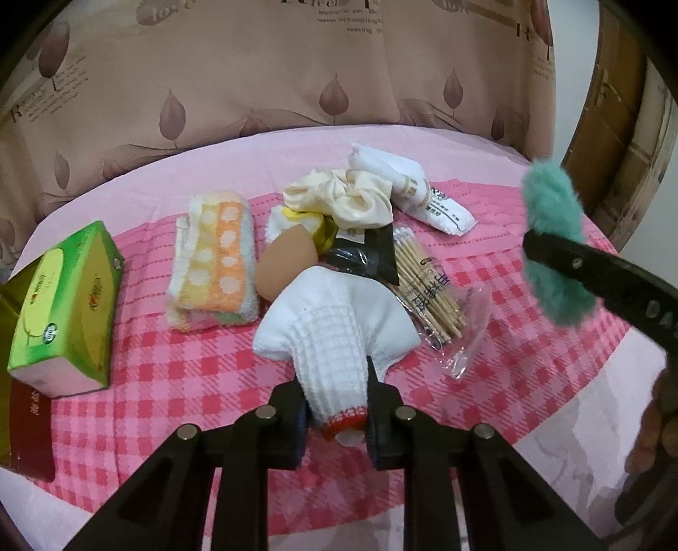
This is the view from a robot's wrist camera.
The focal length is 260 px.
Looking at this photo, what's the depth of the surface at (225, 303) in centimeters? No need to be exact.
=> approx. 15 centimetres
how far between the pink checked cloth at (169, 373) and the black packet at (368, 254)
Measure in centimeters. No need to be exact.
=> approx. 16 centimetres
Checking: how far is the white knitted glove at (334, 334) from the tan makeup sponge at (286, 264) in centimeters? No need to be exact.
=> approx. 7 centimetres
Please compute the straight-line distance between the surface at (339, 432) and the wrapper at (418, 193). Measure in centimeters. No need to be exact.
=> approx. 20 centimetres
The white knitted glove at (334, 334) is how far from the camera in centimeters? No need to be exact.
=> approx. 10 centimetres
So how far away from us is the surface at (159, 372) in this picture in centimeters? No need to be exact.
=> approx. 14 centimetres
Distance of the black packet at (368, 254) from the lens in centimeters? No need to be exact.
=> approx. 17 centimetres
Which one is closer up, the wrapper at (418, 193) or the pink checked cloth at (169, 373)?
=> the pink checked cloth
